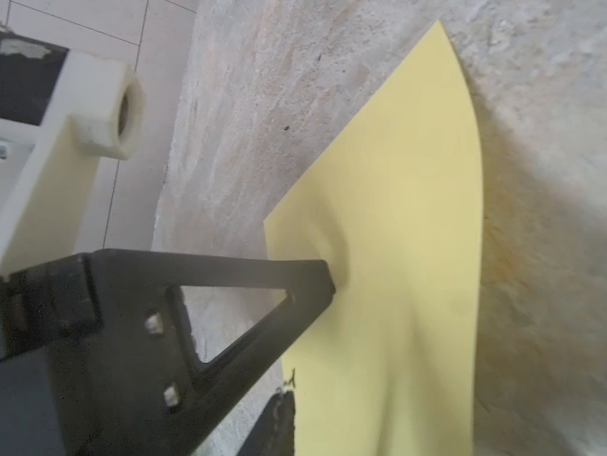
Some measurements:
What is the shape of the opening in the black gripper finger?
Roughly triangular
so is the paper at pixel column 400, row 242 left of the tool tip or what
no
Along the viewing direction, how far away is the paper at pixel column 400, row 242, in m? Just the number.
0.139
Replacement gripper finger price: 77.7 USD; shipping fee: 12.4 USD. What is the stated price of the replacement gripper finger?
77.7 USD
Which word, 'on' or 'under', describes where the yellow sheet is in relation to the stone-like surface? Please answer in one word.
On
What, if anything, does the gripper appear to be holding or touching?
The tip of the black gripper finger appears to be touching a yellow sheet.
